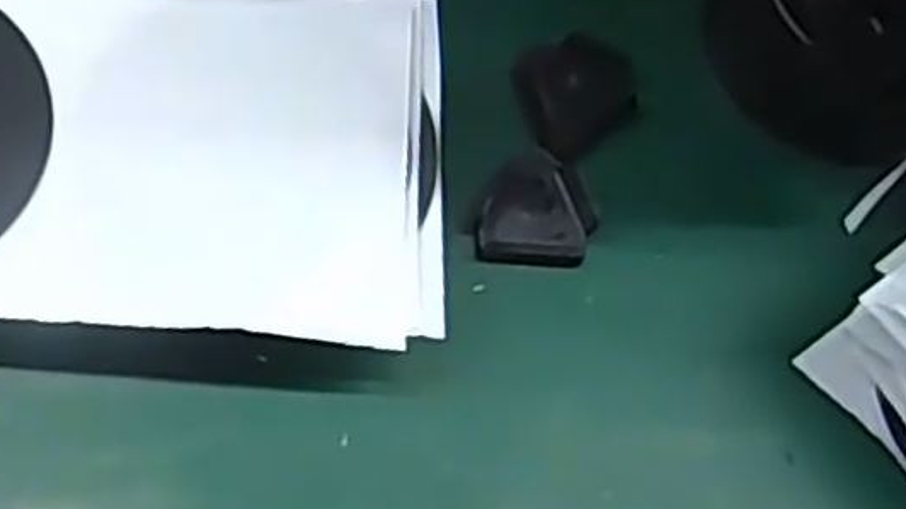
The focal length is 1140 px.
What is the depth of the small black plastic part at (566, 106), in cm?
38.3
